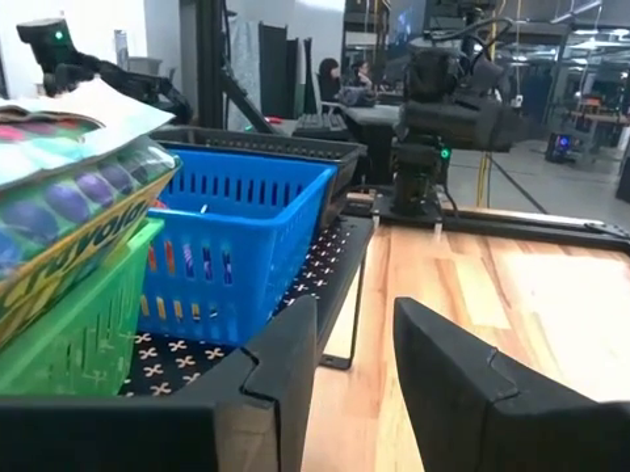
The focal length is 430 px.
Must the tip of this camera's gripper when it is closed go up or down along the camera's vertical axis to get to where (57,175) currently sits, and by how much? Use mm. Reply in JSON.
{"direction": "up", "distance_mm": 30}

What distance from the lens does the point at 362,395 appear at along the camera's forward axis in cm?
34.2

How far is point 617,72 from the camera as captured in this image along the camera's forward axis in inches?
181.75

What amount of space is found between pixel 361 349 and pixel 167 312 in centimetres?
25.8

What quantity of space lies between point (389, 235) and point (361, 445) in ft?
1.452

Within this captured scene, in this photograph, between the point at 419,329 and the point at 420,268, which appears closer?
the point at 419,329

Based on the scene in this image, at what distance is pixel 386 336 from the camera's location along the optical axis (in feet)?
1.393

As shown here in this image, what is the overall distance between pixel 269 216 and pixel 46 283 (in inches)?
7.26

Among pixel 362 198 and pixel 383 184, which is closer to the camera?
pixel 362 198

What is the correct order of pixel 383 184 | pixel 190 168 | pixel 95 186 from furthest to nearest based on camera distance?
1. pixel 383 184
2. pixel 190 168
3. pixel 95 186

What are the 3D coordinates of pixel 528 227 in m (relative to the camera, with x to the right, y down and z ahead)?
(0.376, -0.015, 0.740)

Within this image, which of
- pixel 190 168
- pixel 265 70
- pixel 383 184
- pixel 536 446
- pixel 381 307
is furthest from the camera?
pixel 265 70

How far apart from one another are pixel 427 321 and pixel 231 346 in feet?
0.389

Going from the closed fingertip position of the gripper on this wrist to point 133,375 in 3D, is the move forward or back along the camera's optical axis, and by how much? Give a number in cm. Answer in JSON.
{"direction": "forward", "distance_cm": 5.0}

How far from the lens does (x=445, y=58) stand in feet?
1.968

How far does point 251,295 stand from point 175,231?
1.50 inches

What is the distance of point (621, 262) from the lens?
2.154 feet

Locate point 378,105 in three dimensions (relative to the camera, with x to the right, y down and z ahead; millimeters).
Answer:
(215, -439, 1430)

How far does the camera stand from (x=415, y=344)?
87 mm

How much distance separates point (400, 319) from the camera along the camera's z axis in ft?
0.319

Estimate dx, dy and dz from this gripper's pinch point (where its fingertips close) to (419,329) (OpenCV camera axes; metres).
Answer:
(0.009, 0.000, -0.023)

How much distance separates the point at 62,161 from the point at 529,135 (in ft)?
2.076

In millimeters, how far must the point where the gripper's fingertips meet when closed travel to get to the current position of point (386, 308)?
378

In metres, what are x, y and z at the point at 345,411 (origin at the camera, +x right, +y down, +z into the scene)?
(0.024, 0.135, 0.325)

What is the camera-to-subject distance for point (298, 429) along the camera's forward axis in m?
0.078

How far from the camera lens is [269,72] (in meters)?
5.056

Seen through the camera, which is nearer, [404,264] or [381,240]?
[404,264]
